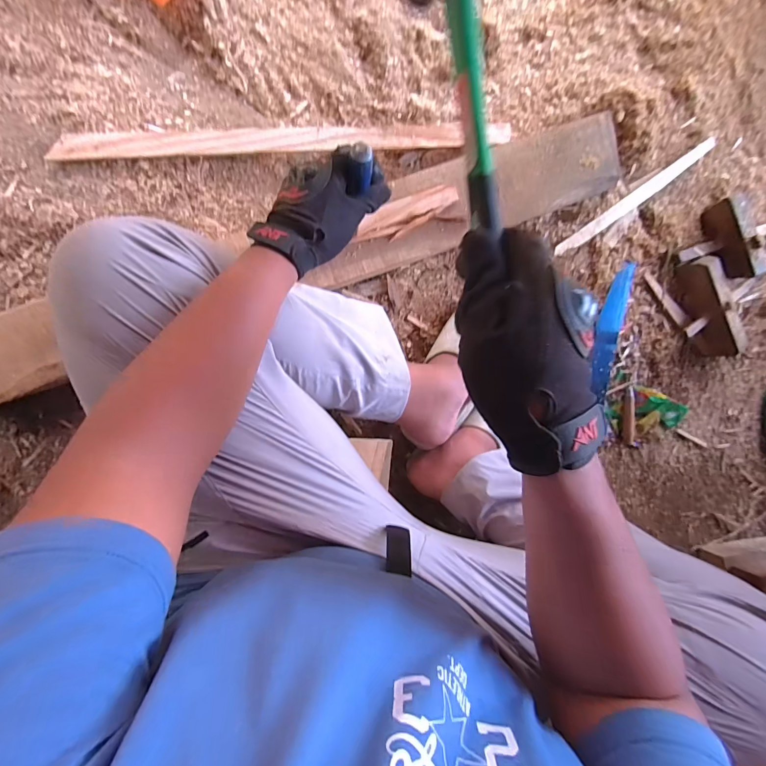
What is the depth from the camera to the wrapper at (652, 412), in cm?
75.0
